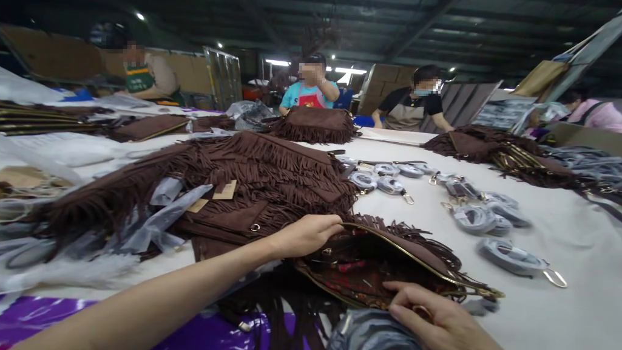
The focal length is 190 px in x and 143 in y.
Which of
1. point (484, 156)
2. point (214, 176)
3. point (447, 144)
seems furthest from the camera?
point (447, 144)

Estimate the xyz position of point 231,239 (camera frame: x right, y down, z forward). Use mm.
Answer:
(-145, 156, 340)

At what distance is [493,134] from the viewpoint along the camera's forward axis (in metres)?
1.04

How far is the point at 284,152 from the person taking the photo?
53.6 centimetres

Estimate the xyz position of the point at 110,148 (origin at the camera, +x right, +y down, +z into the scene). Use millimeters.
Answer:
(-655, -113, 639)

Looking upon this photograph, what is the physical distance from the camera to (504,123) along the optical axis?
2260 mm

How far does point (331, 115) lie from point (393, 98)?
106.0 centimetres

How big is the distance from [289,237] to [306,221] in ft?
0.13

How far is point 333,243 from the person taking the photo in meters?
0.30

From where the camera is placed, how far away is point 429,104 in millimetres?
1667

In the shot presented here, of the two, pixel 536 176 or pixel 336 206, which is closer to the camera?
pixel 336 206

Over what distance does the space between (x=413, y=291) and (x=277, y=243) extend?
18.9cm

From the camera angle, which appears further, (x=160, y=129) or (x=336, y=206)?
(x=160, y=129)

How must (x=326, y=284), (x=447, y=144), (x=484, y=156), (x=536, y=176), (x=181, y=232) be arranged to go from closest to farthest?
(x=326, y=284) → (x=181, y=232) → (x=536, y=176) → (x=484, y=156) → (x=447, y=144)

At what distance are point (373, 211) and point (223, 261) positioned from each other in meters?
0.39

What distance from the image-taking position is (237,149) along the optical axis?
1.609 feet

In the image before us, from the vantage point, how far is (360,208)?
19.76 inches

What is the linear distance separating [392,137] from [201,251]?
1312 millimetres

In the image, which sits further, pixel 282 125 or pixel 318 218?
pixel 282 125

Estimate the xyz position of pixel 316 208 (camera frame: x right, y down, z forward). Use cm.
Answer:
(1.2, 10.3, 43.3)

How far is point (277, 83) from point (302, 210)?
1.983ft

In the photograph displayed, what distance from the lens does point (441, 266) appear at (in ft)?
0.86

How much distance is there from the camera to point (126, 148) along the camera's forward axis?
2.192 ft
